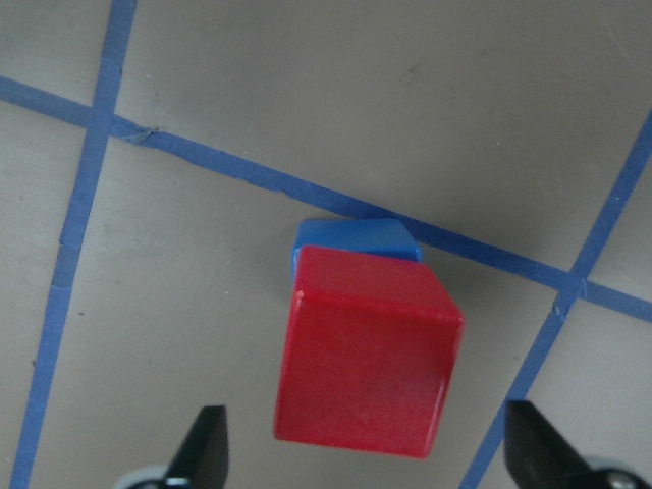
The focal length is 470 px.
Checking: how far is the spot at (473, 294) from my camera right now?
23.3 cm
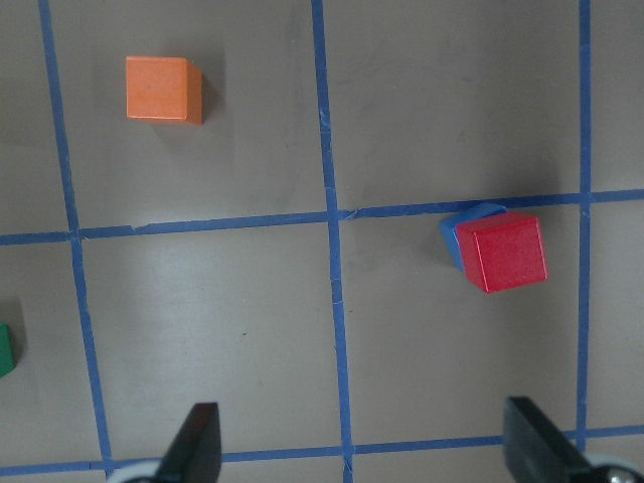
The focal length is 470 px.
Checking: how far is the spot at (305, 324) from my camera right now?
45.4 cm
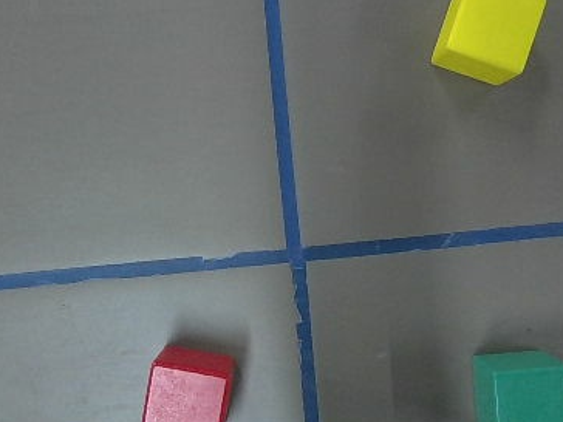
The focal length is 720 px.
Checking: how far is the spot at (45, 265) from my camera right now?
48.2 cm
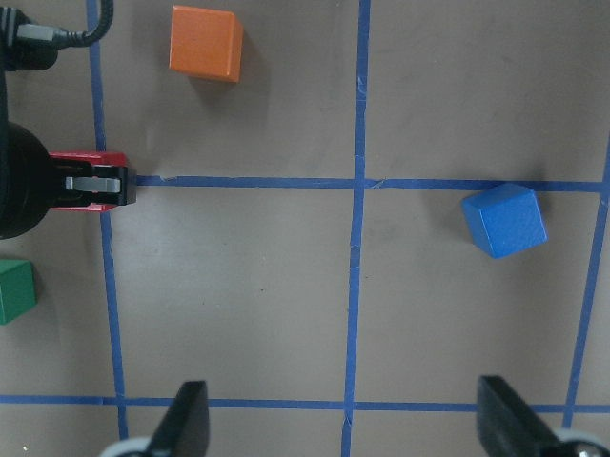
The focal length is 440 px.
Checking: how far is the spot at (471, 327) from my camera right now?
45.3 cm
